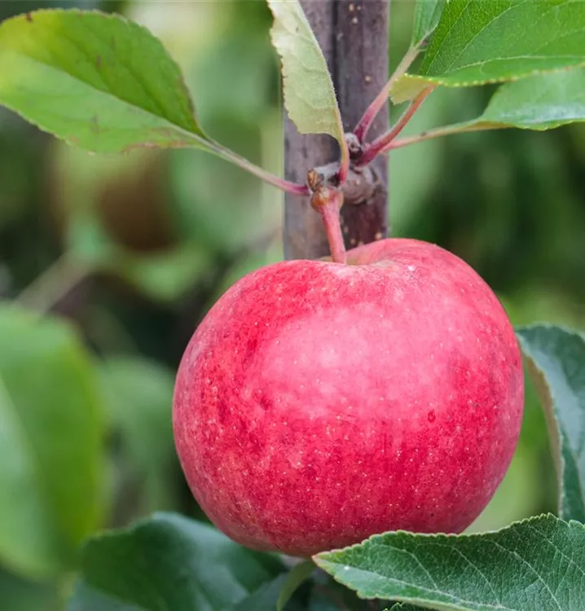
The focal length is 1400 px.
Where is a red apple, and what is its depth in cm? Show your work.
Pixel: (349, 398)
Endpoints: (178, 454), (516, 342)
Size in pixels = √((516 - 178)² + (454 - 342)²) = 356 px
True size ≈ 7.5 cm
Depth = focal length × true size / size in pixels = 1400 × 7.5 / 356 = 29.5 cm
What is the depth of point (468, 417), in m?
0.294
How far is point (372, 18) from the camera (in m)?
0.333
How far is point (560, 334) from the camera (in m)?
0.380
